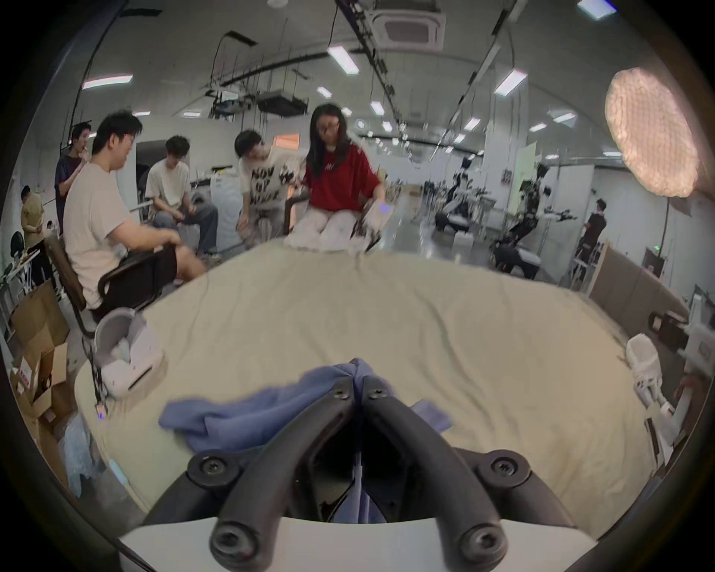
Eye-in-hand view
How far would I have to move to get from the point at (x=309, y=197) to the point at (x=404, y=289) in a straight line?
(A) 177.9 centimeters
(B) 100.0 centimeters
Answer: (B)
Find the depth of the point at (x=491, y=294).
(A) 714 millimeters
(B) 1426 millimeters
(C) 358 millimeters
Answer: (A)
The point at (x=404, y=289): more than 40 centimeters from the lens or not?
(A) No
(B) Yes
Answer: (B)
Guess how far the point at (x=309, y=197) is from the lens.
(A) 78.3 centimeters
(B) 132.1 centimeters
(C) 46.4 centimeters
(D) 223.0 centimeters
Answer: (B)
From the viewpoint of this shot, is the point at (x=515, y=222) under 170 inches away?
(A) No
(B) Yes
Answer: (B)
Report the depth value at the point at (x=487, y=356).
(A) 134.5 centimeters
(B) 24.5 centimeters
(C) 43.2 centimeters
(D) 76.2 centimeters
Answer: (C)
